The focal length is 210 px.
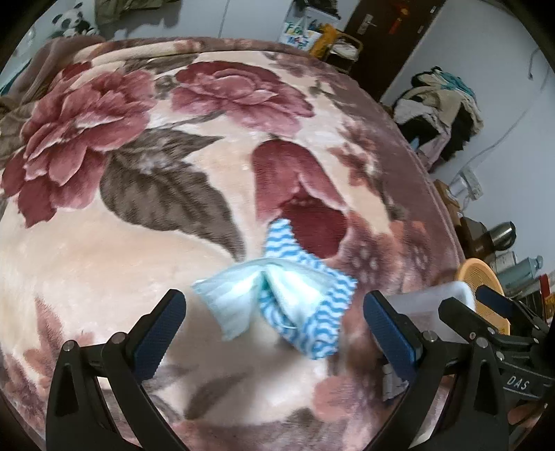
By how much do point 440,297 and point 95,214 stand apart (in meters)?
0.505

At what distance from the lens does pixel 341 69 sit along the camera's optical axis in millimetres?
1237

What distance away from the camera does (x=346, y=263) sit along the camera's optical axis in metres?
0.306

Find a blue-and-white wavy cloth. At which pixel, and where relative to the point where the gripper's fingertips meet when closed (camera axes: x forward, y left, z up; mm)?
(305, 277), offset (91, -31, -14)

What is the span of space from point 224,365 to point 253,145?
0.362 meters

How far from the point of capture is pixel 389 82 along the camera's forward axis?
5.719 feet

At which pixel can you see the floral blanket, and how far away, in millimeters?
[138, 214], 271 millimeters

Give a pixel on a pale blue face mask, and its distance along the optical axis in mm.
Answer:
[242,295], 221 mm

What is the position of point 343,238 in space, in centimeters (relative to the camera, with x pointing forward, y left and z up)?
(33.3, -10.8, -1.2)

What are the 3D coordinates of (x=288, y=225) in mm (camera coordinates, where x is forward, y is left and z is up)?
(293, -15, 8)

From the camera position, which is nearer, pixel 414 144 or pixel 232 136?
pixel 232 136

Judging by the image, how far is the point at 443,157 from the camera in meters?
1.176

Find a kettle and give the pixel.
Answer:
[503, 236]

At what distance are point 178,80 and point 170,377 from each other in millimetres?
672

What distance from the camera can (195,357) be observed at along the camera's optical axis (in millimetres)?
206

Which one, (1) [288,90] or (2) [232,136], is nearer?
(2) [232,136]

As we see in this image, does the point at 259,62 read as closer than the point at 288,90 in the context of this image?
No

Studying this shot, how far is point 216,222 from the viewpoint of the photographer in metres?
0.292

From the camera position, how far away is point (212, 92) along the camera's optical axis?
1.473 feet

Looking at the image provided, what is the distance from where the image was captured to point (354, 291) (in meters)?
0.285

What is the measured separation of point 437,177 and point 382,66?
1341mm
